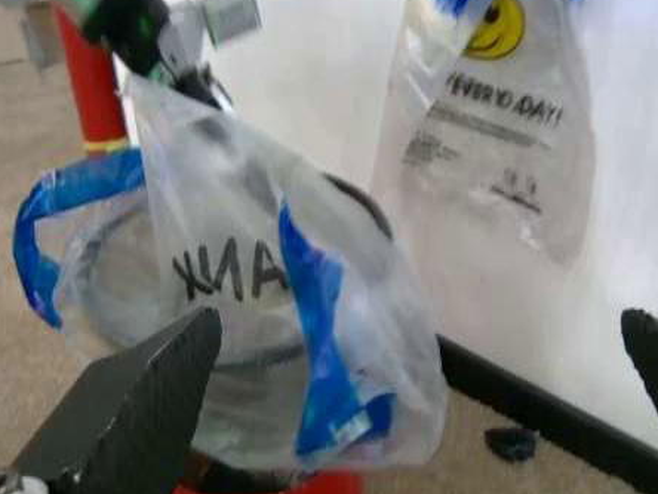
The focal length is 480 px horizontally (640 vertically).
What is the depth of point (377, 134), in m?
0.623
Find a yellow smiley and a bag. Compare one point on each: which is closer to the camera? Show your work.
Yellow smiley: at (500, 31), depth ≈ 48.3 cm
Bag: at (217, 220), depth ≈ 28.0 cm
Compare the depths: 28.0 < 48.3
Closer to the camera: bag
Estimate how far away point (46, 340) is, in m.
0.720
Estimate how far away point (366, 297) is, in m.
0.260
